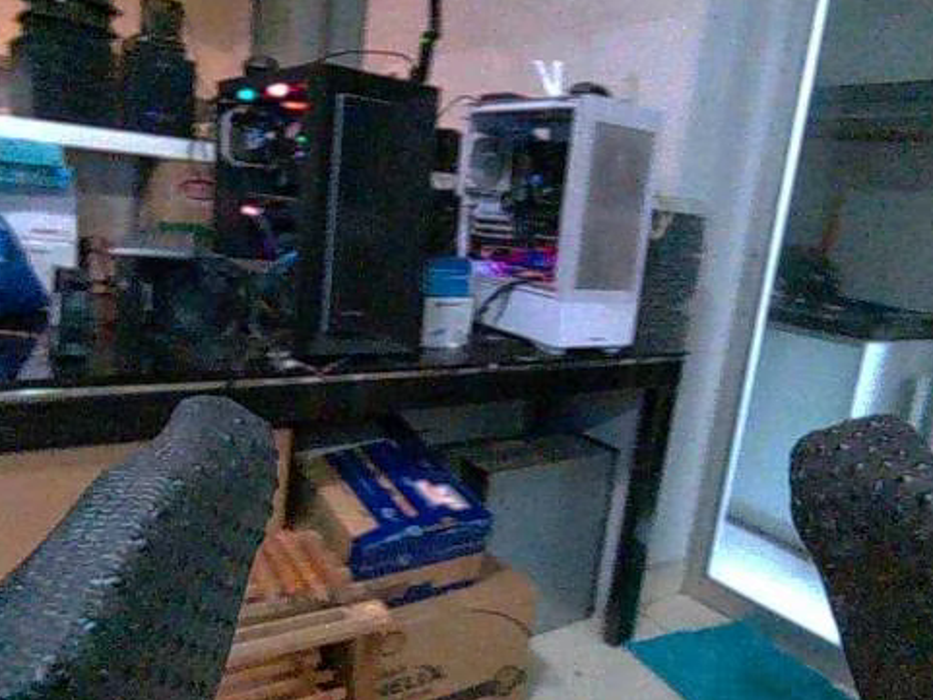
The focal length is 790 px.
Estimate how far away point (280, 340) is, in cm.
114.1
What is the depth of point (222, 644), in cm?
8.7
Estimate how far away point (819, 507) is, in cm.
9.2
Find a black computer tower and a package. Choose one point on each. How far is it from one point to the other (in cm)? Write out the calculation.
Black computer tower: at (322, 144), depth ~ 100.4 cm
Package: at (385, 503), depth ~ 117.6 cm
Offset in the image plane ~ 49.1 cm
Depth offset = 117.6 - 100.4 = 17.2 cm
Straight-line distance = sqrt(offset in the image plane**2 + depth offset**2) = sqrt(49.1**2 + 17.2**2) = 52.0 cm
